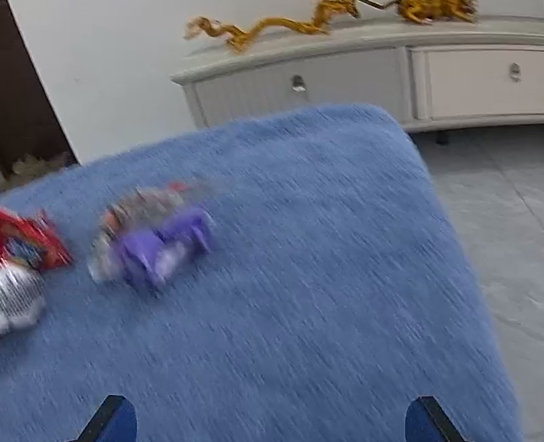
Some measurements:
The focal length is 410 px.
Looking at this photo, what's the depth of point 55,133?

2.095 m.

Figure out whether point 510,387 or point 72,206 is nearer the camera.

Point 510,387, I think.

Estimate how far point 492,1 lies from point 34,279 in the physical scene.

Roughly 1.512 m.

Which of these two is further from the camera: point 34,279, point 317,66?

It's point 317,66.

